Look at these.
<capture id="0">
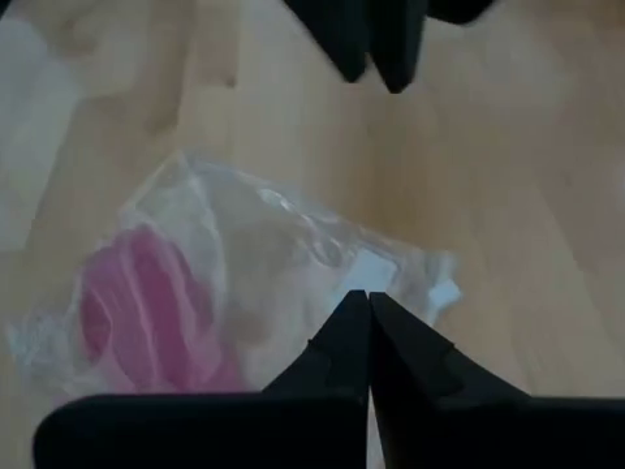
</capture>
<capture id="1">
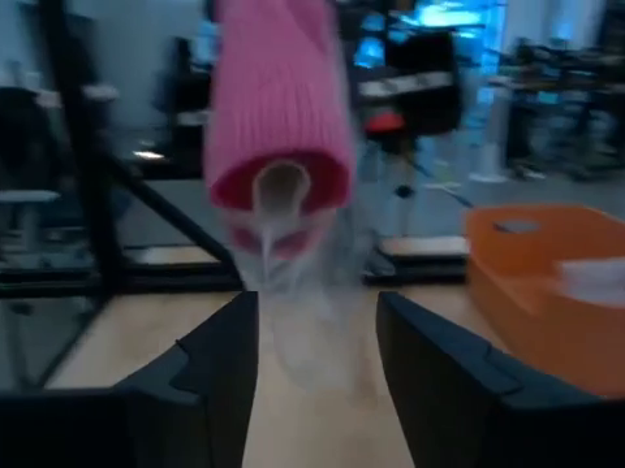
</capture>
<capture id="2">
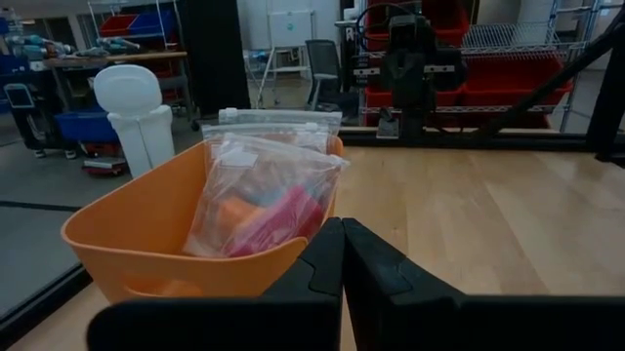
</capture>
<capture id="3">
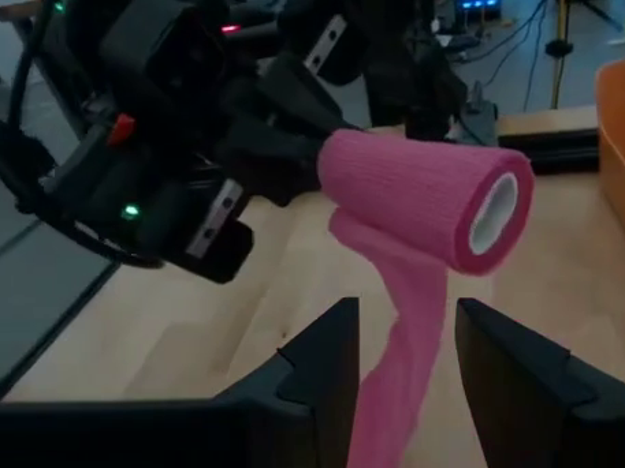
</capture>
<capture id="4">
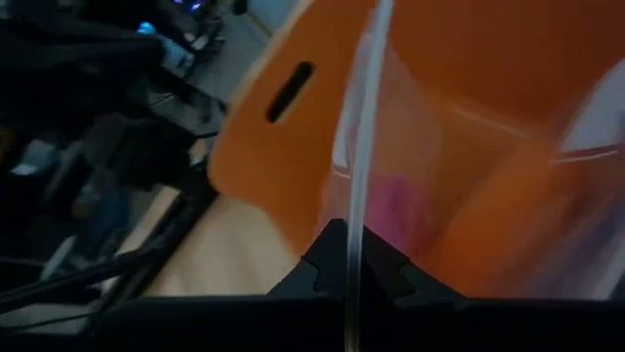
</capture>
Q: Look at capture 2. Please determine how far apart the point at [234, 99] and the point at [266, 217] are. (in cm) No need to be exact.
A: About 478 cm.
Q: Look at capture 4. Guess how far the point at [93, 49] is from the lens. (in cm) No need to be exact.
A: About 16 cm.
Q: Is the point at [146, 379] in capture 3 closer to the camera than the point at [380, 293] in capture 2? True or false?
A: False.
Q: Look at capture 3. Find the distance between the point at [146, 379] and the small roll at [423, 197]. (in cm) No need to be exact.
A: About 34 cm.
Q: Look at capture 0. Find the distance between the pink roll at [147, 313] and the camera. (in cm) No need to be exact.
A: About 21 cm.
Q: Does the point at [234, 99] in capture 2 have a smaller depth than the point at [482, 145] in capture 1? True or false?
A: False.
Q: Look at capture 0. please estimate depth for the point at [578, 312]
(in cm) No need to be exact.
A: About 19 cm.
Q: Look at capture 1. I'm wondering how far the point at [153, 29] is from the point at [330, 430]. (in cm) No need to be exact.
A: About 506 cm.
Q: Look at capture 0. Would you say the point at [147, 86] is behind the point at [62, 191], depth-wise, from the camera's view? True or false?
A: True.
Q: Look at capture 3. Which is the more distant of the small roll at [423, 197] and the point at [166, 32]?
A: The point at [166, 32].
